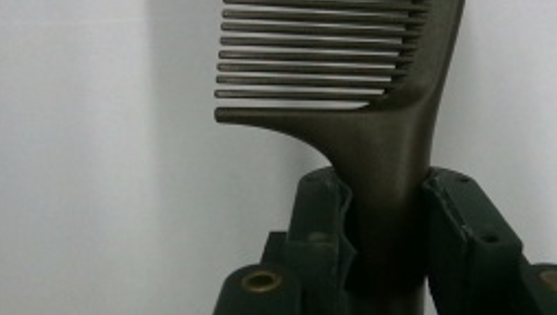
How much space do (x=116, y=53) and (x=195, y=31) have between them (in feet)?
0.080

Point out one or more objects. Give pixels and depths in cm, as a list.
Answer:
- comb [363,60]: 9.5 cm

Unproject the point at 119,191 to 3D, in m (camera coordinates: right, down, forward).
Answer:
(-0.046, 0.010, 0.147)

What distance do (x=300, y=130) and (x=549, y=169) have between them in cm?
10.3

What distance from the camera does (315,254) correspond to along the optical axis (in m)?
0.074

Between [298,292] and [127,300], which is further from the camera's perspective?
[127,300]

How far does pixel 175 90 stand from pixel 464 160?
9.4 centimetres

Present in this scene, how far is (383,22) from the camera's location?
0.310 ft

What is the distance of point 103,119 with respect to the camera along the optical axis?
15.0cm

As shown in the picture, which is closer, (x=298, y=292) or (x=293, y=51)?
(x=298, y=292)

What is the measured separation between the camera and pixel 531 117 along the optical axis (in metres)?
0.152

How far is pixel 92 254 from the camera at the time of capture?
0.473ft

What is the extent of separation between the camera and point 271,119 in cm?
9.5

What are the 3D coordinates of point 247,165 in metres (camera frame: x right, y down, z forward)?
(-0.009, 0.002, 0.148)

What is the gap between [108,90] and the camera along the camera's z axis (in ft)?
0.496

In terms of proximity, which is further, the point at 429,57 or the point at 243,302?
the point at 429,57

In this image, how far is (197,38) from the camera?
0.505ft
